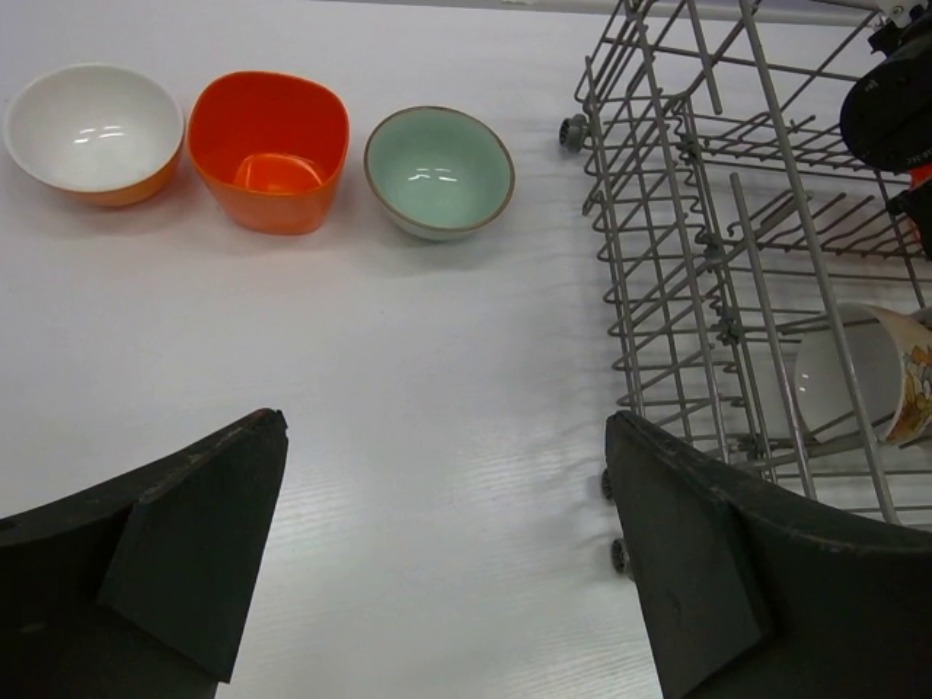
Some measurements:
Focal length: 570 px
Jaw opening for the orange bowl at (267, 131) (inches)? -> In reality, the orange bowl at (267, 131) is 4.4 inches wide.
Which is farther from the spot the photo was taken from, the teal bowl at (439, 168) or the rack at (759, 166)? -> Of the teal bowl at (439, 168) and the rack at (759, 166), the one sitting further away is the rack.
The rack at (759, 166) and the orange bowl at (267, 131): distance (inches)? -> The distance of the rack at (759, 166) from the orange bowl at (267, 131) is about 18.1 inches.
